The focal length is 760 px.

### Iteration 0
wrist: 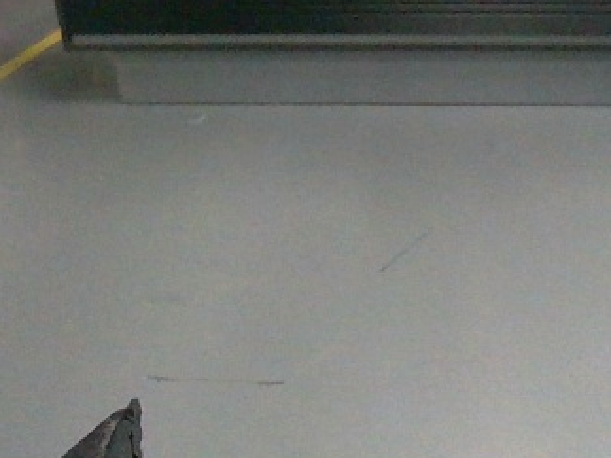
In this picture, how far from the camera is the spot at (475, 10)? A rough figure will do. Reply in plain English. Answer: Depth: 6 feet.
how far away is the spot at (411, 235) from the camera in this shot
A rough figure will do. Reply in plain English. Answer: 4 feet from the camera.
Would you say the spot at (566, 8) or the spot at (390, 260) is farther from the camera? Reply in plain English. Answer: That's the spot at (566, 8).

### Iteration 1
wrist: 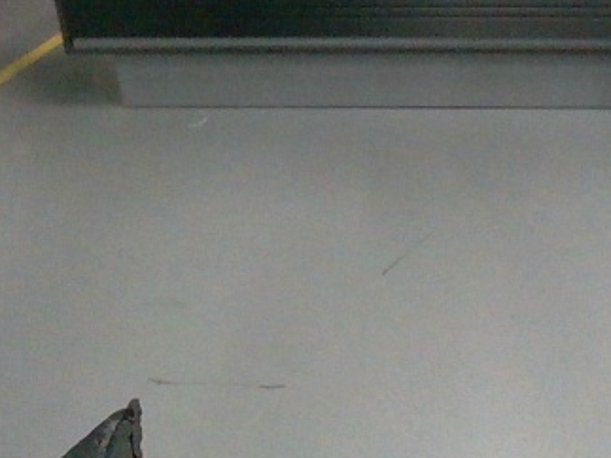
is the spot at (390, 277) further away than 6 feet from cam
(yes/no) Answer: No.
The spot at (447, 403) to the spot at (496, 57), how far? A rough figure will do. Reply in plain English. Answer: It's about 4 feet.
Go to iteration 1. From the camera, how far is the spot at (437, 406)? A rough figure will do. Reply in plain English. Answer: Its depth is about 3 feet.

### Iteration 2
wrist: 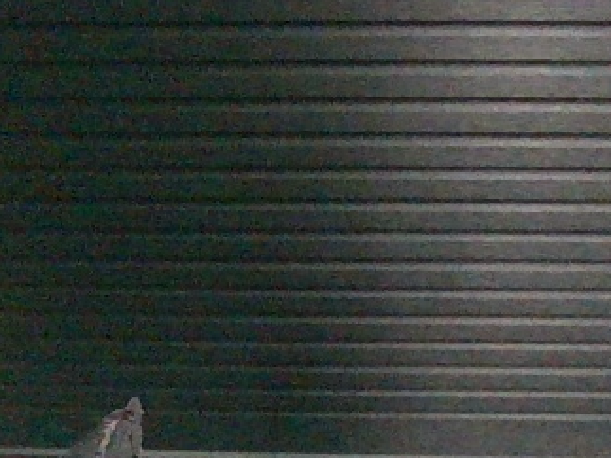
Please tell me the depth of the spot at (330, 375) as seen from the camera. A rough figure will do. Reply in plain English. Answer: Close to 2 feet.
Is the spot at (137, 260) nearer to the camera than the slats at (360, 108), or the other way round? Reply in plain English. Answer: Going with the slats at (360, 108).
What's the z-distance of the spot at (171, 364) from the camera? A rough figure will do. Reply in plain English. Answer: Estimated at 2 feet.
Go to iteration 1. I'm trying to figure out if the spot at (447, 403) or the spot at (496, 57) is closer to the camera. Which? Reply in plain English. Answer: The spot at (447, 403) is in front.
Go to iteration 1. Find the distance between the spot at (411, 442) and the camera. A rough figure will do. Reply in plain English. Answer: 3 feet or so.
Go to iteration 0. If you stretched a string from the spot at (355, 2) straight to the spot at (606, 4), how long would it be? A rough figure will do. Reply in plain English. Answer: Roughly 2 feet.
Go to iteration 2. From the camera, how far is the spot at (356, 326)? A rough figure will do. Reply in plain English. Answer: Estimated at 2 feet.
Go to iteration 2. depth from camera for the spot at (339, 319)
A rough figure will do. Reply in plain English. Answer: I'd estimate 2 feet.
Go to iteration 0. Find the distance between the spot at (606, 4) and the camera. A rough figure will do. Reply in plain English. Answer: The spot at (606, 4) sits about 5 feet away.
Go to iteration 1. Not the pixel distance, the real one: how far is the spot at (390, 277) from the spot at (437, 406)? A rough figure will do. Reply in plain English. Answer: roughly 1 foot
